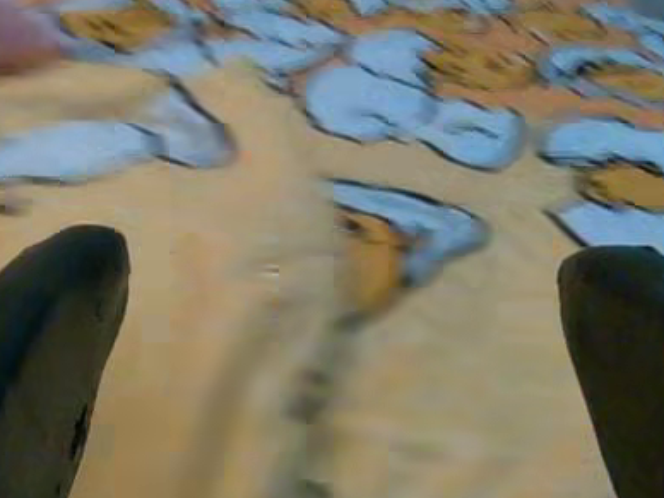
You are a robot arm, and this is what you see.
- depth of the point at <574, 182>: 50.7 centimeters
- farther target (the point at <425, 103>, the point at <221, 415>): the point at <425, 103>
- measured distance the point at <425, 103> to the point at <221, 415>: 41.0 centimeters
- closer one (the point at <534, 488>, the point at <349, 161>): the point at <534, 488>
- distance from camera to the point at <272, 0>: 82.4 centimeters
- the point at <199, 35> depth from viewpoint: 68.4 centimeters
